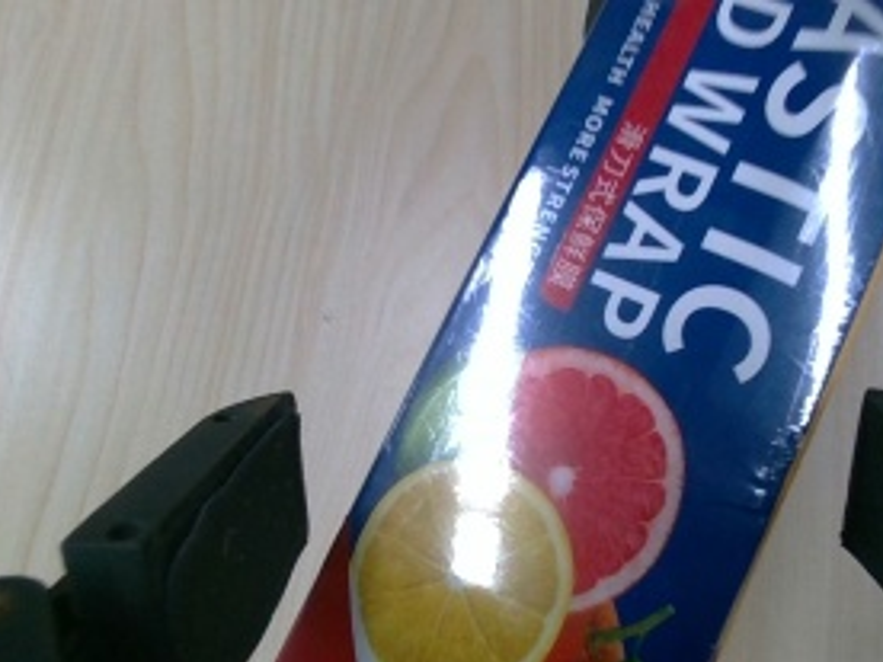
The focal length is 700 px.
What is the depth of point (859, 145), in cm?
9.4
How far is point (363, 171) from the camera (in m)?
0.253
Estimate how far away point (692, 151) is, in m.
0.096
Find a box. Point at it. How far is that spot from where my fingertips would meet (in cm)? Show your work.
Where the fingertips would meet: at (568, 430), depth ≈ 11.4 cm
Box: at (516, 615), depth ≈ 8.9 cm
Forward = object depth − fingertip depth = 8.9 − 11.4 = -2.5 cm
Right of the fingertips ≈ -0.9 cm
Down from the fingertips ≈ 2.2 cm
Distance = √(forward² + right² + down²) = √((-2.5)² + (-0.9)² + 2.2²) = 3.4 cm
